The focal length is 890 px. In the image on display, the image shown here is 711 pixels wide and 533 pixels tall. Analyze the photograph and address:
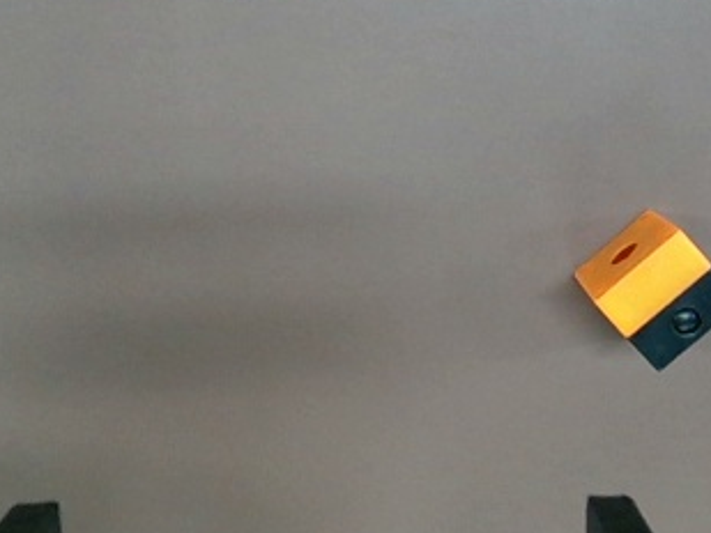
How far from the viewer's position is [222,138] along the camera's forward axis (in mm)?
632

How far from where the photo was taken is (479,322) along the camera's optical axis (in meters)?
0.66

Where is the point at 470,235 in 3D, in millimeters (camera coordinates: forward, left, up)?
(639, -83, 23)

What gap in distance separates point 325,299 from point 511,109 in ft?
0.63

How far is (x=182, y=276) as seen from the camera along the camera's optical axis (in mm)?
659

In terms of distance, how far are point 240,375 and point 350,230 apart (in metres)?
0.14

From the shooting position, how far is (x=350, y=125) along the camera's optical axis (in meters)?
0.62

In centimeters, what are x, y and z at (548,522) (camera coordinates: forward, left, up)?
(69.2, -14.8, -19.5)

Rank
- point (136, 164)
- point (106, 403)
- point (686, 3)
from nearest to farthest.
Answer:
point (686, 3) < point (136, 164) < point (106, 403)

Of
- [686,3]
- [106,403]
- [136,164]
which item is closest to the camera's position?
[686,3]

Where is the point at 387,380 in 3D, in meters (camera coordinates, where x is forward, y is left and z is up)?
(0.670, -0.024, -0.083)

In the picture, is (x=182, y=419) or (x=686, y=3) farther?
(x=182, y=419)

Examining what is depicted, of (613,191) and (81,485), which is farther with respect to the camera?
(81,485)

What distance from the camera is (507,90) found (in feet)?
2.01

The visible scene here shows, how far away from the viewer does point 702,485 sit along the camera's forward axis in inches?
26.69

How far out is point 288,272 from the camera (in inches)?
25.73

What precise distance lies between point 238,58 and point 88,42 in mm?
106

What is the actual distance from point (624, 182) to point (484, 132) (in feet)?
0.35

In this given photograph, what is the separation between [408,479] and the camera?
0.69m

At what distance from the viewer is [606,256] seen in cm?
62.1

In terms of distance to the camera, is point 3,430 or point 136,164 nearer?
point 136,164

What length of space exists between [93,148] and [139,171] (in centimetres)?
3.7

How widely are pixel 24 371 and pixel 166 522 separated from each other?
160 millimetres
